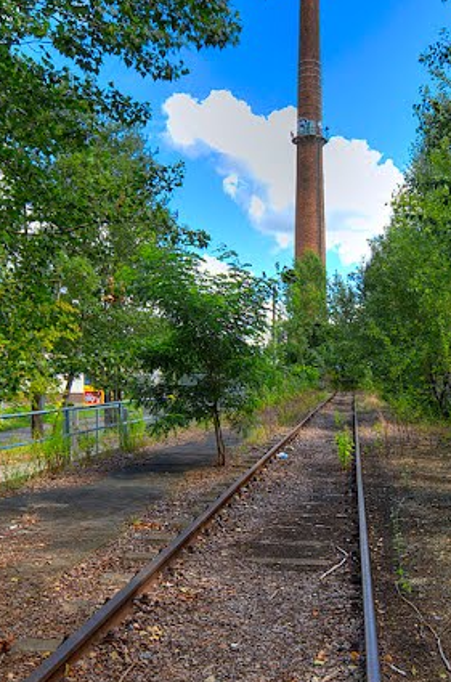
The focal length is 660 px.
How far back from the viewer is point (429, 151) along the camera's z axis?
41.9 ft

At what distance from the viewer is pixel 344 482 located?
10.9 meters

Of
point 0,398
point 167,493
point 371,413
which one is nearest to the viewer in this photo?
point 0,398

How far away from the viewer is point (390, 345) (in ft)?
72.1

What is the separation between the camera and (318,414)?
26.6 metres

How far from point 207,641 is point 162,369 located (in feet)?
29.0

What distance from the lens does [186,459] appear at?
14.4m

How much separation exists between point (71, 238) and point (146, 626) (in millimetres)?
3830

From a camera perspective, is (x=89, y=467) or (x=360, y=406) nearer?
(x=89, y=467)

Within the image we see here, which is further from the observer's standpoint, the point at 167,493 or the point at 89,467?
the point at 89,467

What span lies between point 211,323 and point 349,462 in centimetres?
377

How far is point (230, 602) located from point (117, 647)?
117cm

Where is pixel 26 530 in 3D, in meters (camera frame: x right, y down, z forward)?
(-2.37, 2.35, 8.00)

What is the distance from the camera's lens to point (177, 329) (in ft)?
41.1

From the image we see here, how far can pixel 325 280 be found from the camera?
45680 millimetres

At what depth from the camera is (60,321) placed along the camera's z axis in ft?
23.9

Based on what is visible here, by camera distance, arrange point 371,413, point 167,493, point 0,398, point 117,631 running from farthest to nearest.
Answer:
1. point 371,413
2. point 167,493
3. point 0,398
4. point 117,631

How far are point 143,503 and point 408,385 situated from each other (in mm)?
15467

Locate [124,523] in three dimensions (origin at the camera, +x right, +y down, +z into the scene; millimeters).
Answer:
(-1241, 2350, 8190)

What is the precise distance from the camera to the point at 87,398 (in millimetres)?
33949

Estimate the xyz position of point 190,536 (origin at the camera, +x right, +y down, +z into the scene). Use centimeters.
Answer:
(-37, 215, 695)

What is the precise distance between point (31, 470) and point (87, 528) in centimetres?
458

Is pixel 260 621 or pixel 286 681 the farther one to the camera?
pixel 260 621
